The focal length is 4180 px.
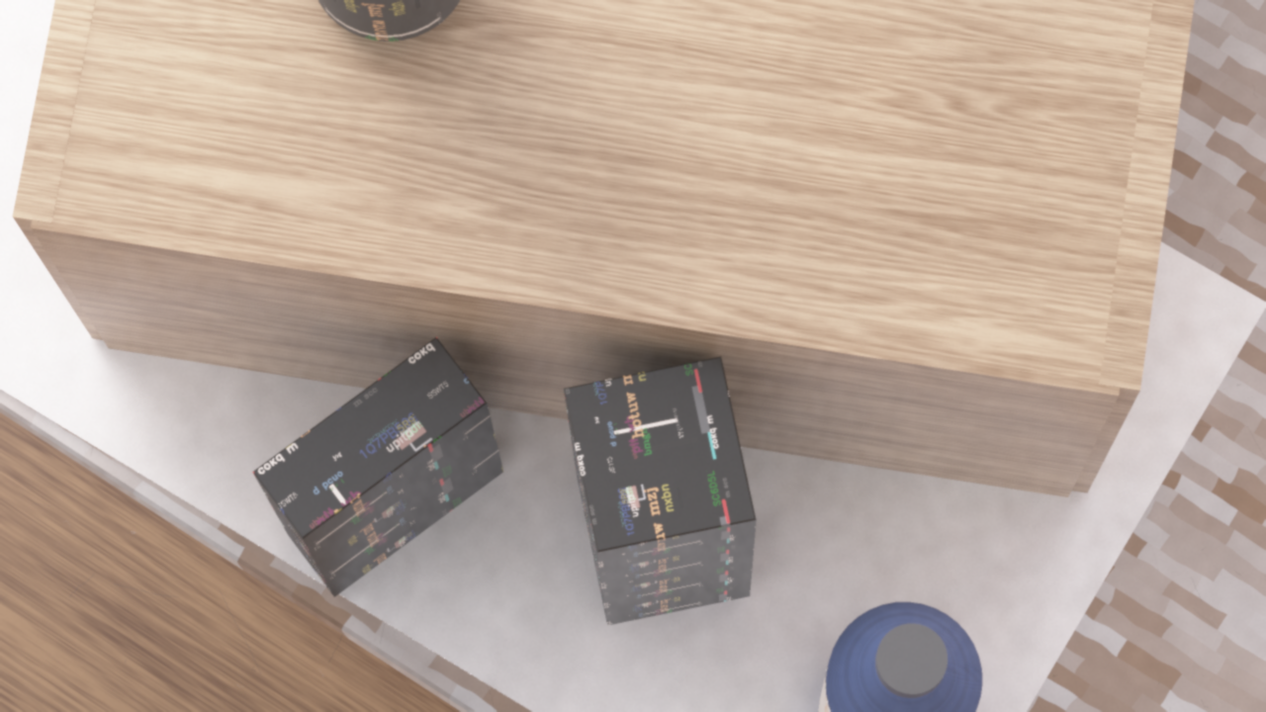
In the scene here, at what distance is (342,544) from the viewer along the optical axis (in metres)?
1.880

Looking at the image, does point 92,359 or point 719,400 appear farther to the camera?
point 92,359

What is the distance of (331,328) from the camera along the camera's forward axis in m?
1.871

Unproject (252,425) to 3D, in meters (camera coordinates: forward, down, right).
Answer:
(1.992, 0.033, -0.181)

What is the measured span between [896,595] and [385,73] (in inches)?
14.93

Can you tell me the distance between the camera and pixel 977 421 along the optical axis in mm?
1843

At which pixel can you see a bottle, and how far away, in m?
[903,664], 1.758 m

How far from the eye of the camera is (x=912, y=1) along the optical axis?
5.846 feet

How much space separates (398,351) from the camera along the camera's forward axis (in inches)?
74.68

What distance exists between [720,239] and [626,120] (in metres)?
0.066

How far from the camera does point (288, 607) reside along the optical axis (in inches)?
106.88

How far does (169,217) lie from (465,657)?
307mm

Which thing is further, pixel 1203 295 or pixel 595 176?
pixel 1203 295

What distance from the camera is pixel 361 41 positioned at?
1782mm

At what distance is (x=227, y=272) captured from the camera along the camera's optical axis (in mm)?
1790

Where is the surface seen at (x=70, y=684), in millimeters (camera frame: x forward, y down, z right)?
(2706, 213, -364)

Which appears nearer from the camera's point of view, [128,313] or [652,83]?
[652,83]

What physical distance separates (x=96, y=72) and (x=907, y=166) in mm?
347
